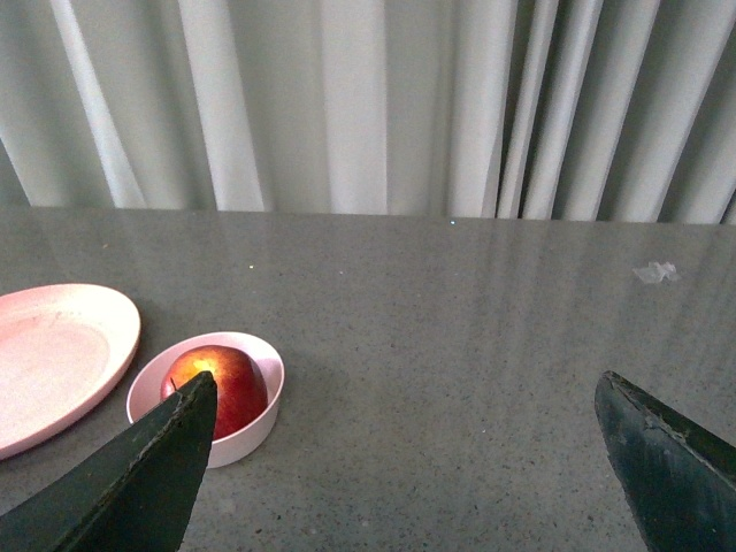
which farther the spot at (544, 327) or the spot at (129, 266): The spot at (129, 266).
depth offset the spot at (290, 450) relative to the spot at (580, 530): 6 cm.
lens-to-spot at (485, 185) distance: 67 cm.
nearest to cam (the spot at (2, 205)|the spot at (132, 503)): The spot at (132, 503).
the spot at (290, 450) to the spot at (580, 530) straight line: 22 cm.
